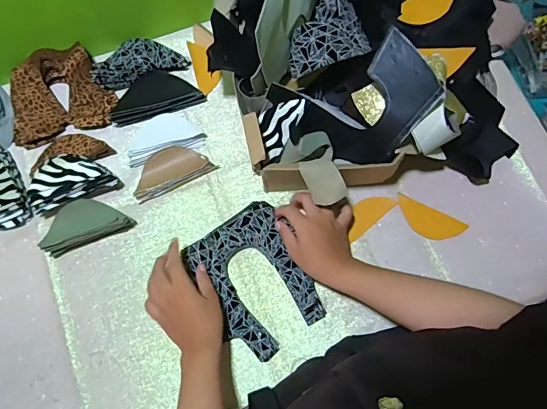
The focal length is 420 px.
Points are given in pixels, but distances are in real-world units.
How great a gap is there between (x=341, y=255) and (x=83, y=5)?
52.1 centimetres

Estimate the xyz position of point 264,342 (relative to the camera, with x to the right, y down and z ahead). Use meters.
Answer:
(-0.011, 0.185, 0.558)

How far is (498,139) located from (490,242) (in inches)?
6.07

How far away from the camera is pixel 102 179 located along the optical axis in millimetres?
596

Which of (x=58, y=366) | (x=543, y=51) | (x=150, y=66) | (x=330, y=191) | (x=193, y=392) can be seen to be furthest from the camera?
(x=543, y=51)

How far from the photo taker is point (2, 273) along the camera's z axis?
609 mm

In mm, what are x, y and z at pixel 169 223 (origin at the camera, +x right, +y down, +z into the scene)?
(-154, 28, 621)

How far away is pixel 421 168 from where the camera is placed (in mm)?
650

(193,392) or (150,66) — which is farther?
(150,66)

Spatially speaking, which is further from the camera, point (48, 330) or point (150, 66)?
point (150, 66)

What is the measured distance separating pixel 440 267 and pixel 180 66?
1.681 ft

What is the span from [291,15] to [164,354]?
0.482 m

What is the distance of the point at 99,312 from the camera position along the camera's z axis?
584mm

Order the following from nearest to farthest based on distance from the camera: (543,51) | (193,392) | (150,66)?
(193,392) < (150,66) < (543,51)

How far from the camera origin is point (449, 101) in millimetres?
635

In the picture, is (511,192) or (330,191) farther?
(511,192)

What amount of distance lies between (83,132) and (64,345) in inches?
12.66

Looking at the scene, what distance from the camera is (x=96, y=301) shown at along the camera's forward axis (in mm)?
588

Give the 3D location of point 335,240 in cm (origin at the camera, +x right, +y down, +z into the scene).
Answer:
(8.1, 4.7, 54.3)

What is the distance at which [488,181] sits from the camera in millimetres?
619

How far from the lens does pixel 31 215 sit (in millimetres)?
617

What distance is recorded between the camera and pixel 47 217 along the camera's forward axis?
62.1cm

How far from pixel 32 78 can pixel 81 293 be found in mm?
352
